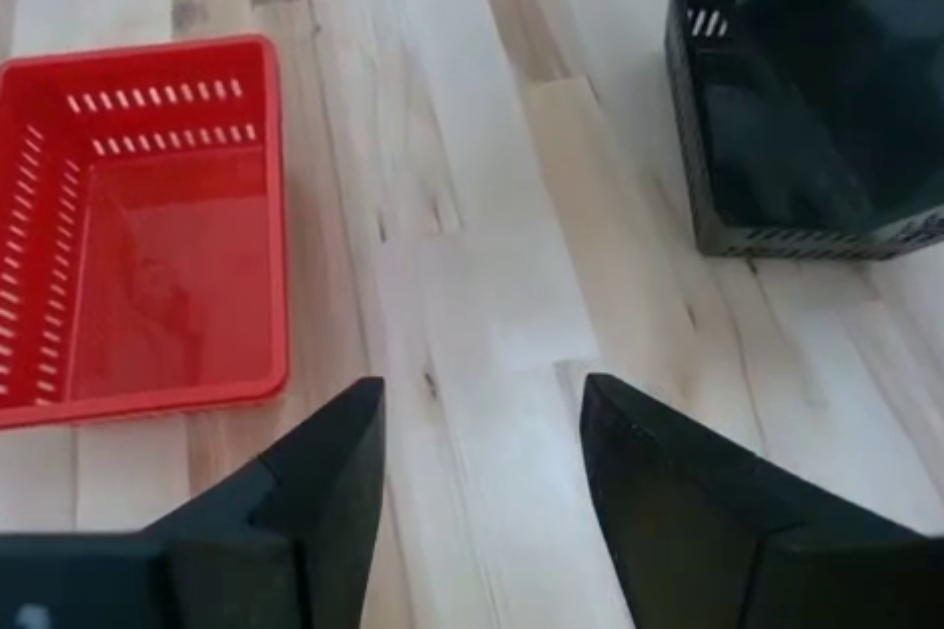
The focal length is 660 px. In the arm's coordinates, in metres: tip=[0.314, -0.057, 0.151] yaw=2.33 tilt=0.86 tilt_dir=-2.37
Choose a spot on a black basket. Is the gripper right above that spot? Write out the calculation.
Black basket: pixel (698, 33)
Spot straight below the gripper: (453, 544)
Gap right in the picture ≈ 0.121 m
Gap up in the picture ≈ 0.222 m
Picture right, in the arm's axes = (cos(yaw), sin(yaw)) = (cos(2.33), sin(2.33)) = (-0.688, 0.725)
Picture up, in the arm's axes = (-sin(yaw), cos(yaw)) = (-0.725, -0.688)
Move = gap right × picture right + gap up × picture up = 0.121 × (-0.688, 0.725) + 0.222 × (-0.725, -0.688) = (-0.244, -0.065) m
Target = tip + move = (0.314, -0.057) + (-0.244, -0.065) = (0.070, -0.122) m
Length of the move = √((-0.244)² + (-0.065)²) = 0.253 m
Lined up (within 0.02 m)? 0.253 ≥ 0.02, so no
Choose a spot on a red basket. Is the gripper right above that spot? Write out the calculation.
Red basket: pixel (119, 301)
Spot straight below the gripper: (453, 544)
Gap right in the picture ≈ -0.143 m
Gap up in the picture ≈ 0.098 m
Picture right, in the arm's axes = (cos(yaw), sin(yaw)) = (cos(2.33), sin(2.33)) = (-0.688, 0.725)
Picture up, in the arm's axes = (-sin(yaw), cos(yaw)) = (-0.725, -0.688)
Move = gap right × picture right + gap up × picture up = -0.143 × (-0.688, 0.725) + 0.098 × (-0.725, -0.688) = (0.027, -0.171) m
Target = tip + move = (0.314, -0.057) + (0.027, -0.171) = (0.341, -0.228) m
Length of the move = √(0.027² + (-0.171)²) = 0.173 m
Lined up (within 0.02 m)? 0.173 ≥ 0.02, so no
